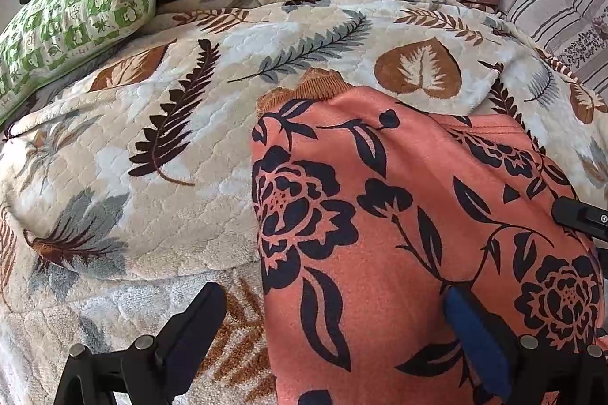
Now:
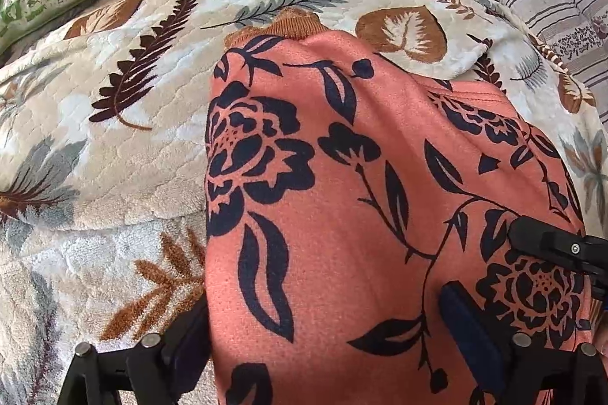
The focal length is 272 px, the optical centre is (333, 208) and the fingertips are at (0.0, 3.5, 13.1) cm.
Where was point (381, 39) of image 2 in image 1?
[399, 79]
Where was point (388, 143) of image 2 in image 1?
[418, 187]
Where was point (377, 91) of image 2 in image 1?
[404, 137]
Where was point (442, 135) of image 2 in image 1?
[468, 170]
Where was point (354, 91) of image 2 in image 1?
[383, 146]
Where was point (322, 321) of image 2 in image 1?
[373, 351]
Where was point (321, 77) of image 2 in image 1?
[352, 137]
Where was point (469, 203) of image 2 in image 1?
[499, 230]
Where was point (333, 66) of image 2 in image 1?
[362, 124]
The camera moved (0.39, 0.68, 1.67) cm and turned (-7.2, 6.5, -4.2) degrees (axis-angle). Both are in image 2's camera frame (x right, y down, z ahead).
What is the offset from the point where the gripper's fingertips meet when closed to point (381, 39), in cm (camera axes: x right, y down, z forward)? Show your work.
In image 1: (399, 79)
Lens distortion: too large to triangulate
Depth by eye ≈ 24.8 cm
Right of the camera ≈ 5.1 cm
Down from the camera ≈ -18.2 cm
From the fingertips = (right, down, depth) − fingertips = (5.1, -18.2, 24.8) − (0.0, 3.5, 13.1) = (5.1, -21.7, 11.7) cm
Would closing now pinch that exact spot? no
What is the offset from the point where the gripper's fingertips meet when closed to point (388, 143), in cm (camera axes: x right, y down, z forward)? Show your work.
In image 1: (418, 187)
Lens distortion: too large to triangulate
Depth by eye ≈ 11.3 cm
Right of the camera = (x − centre x) × depth / focal length = (388 − 333) × 11.3 / 272 = 2.3 cm
Down from the camera = (y − centre y) × depth / focal length = (143 − 208) × 11.3 / 272 = -2.7 cm
From the fingertips = (right, down, depth) − fingertips = (2.3, -2.7, 11.3) − (0.0, 3.5, 13.1) = (2.3, -6.2, -1.8) cm
Would closing now pinch that exact spot? no
